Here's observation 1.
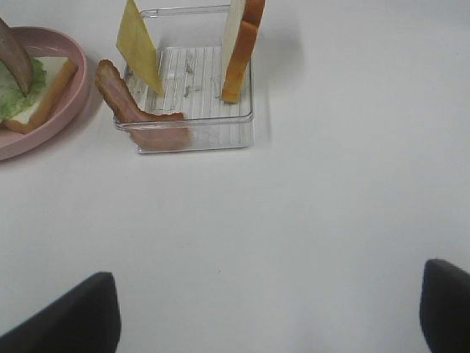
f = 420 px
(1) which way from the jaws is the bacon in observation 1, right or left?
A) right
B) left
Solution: B
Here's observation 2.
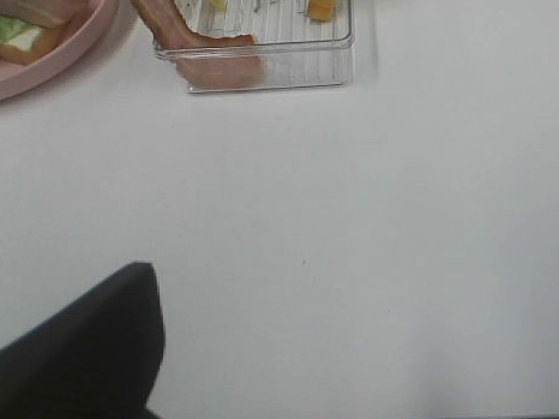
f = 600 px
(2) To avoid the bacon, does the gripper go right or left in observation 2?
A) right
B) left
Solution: A
